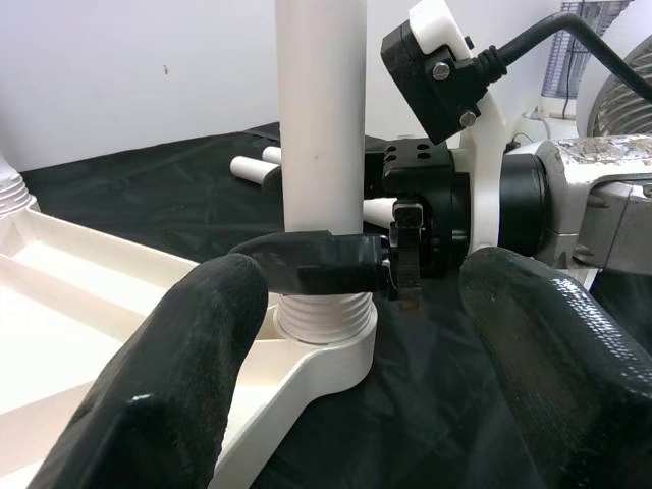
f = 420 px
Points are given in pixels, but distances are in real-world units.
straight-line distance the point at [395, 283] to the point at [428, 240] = 0.022m
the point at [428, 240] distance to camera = 0.168m
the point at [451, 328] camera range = 0.251m
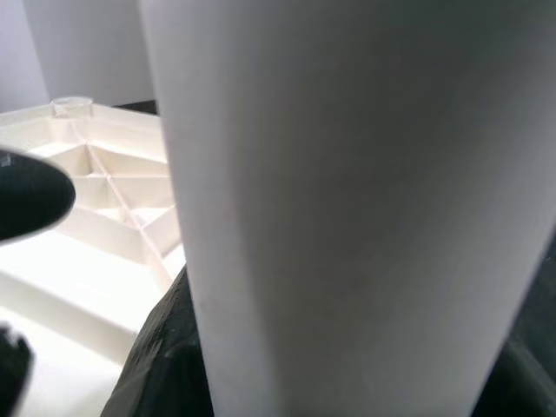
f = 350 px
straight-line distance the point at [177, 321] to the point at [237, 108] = 0.039m
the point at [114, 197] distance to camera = 0.263m
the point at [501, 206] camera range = 0.047m
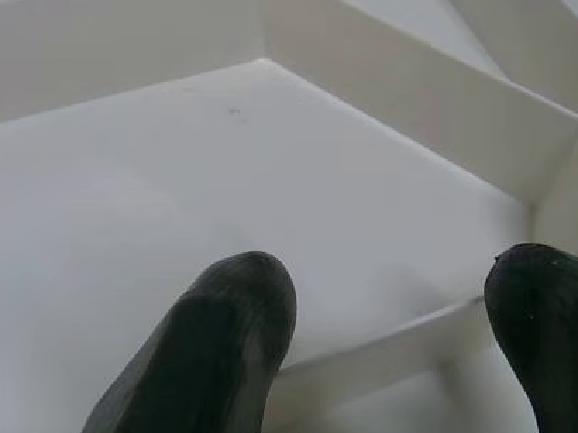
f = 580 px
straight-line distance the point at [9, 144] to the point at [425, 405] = 0.133m
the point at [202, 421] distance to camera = 0.062m
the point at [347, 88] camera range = 0.178m
